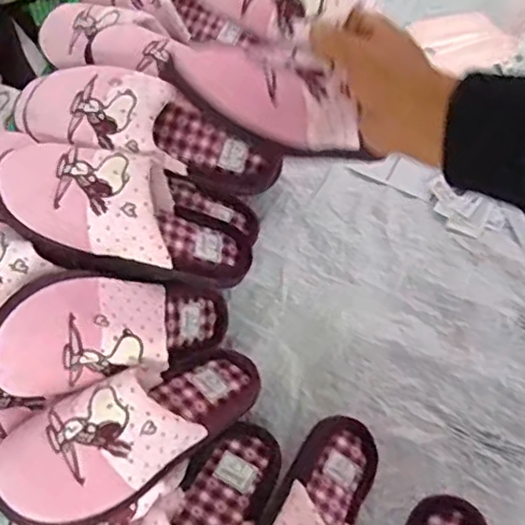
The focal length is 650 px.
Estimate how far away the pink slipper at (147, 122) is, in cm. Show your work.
Edges: (25, 88), (283, 161)
Physical size across the line of sight ≈ 26.1 cm
Size in pixels = √((283 - 25)² + (161 - 88)²) = 268 px
Distance from the camera = focal length · physical size / size in pixels = 650 · 26.1 / 268 = 63.3 cm
